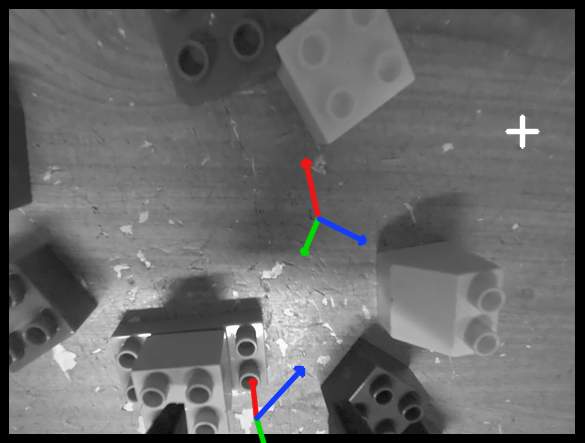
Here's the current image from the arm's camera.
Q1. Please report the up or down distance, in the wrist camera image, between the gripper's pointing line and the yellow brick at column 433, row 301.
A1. up 2.1cm

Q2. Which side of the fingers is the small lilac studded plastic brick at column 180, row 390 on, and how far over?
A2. left 2.8cm

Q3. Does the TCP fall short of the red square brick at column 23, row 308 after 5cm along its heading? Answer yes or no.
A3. no

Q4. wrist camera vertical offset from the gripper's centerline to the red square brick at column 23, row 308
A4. up 2.0cm

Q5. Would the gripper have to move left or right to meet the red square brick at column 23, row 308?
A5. left

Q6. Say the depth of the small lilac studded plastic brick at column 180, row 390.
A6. 10.8cm

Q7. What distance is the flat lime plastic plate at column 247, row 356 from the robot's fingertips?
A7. 3.2cm

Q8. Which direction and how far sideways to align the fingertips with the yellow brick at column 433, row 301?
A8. right 6.4cm

